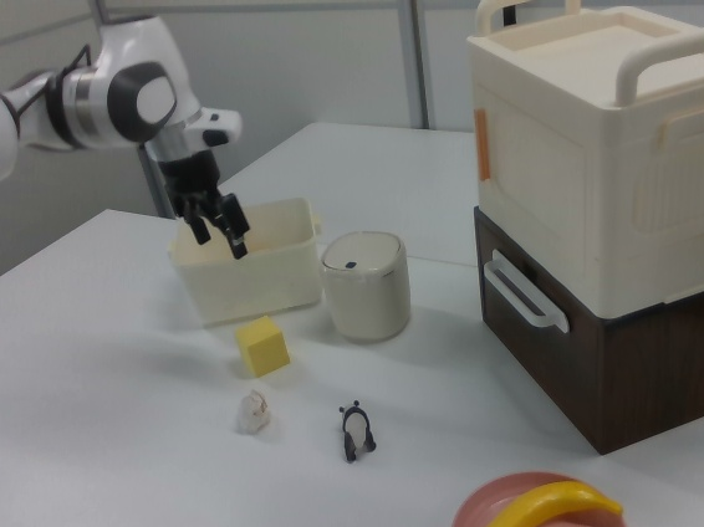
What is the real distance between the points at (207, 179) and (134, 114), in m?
0.175
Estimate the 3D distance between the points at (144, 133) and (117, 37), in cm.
12.0
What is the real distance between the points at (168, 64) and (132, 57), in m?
0.056
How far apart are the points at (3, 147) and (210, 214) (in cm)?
38.5
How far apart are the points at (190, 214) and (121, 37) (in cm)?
28.3
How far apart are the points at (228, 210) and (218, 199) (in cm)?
2.1
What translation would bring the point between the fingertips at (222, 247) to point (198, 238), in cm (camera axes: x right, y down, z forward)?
-4.0, -1.6, 1.5
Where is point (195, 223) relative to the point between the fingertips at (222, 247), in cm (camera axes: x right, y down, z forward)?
-4.1, -3.8, 0.5
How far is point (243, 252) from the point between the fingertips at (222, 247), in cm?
5.6
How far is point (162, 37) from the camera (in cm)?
94.0
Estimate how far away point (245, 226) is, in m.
1.071
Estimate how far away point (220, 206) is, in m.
1.039
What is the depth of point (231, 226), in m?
1.055
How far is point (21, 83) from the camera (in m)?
0.914
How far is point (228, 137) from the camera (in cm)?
100.6
